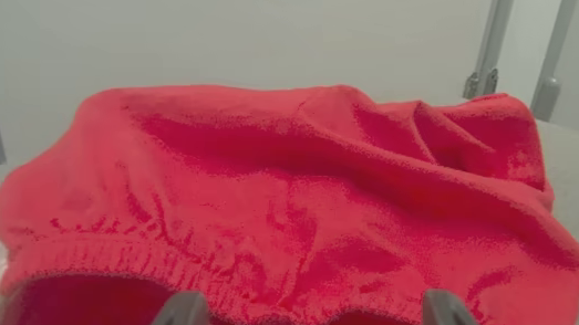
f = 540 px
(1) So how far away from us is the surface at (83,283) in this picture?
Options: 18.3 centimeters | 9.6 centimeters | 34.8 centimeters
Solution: 18.3 centimeters
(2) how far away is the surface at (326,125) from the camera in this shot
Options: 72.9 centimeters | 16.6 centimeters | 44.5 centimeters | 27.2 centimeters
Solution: 27.2 centimeters
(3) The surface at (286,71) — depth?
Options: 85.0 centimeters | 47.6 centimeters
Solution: 85.0 centimeters
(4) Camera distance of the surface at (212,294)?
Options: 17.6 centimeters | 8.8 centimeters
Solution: 17.6 centimeters
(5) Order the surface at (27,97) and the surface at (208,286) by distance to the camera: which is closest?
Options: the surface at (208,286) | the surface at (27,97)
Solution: the surface at (208,286)
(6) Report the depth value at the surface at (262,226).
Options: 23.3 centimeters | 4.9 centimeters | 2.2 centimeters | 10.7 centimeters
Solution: 23.3 centimeters
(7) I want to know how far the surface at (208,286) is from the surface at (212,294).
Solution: 0.3 centimeters
